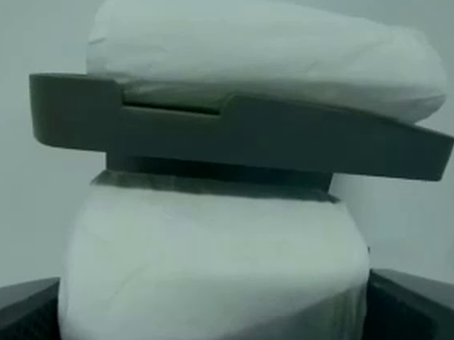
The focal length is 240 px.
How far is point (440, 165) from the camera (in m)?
0.080
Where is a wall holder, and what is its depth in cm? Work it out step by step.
Location: (232, 130)
Edge pixels: (235, 165), (244, 96)
Size in the image = √((244 − 235)² + (165 − 96)²) = 70 px
Physical size ≈ 1.9 cm
Depth = focal length × physical size / size in the image = 240 × 1.9 / 70 = 6.5 cm
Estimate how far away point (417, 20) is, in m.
0.153
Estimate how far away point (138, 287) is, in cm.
5.1
